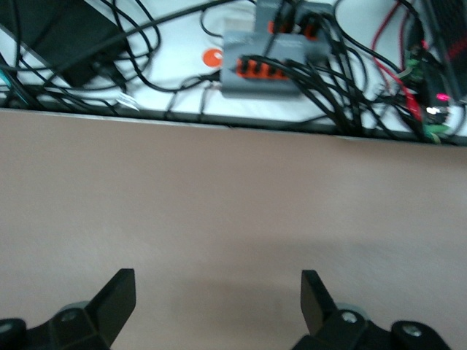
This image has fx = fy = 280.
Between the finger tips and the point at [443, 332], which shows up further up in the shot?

the finger tips

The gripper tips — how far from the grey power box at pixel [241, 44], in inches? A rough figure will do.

10

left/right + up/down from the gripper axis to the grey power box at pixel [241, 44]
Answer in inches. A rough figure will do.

right by 1; up by 8

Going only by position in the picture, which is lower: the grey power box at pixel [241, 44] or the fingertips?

the fingertips

